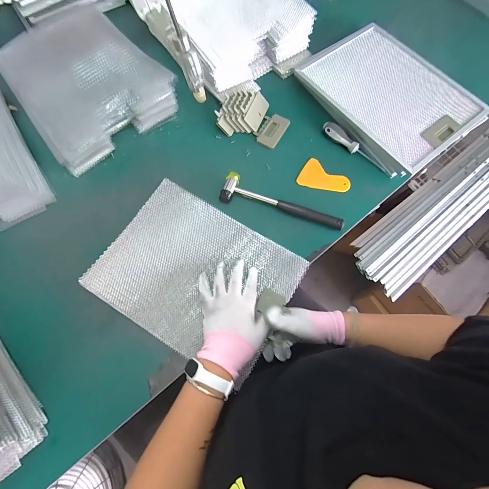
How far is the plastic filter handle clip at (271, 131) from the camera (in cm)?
58.4
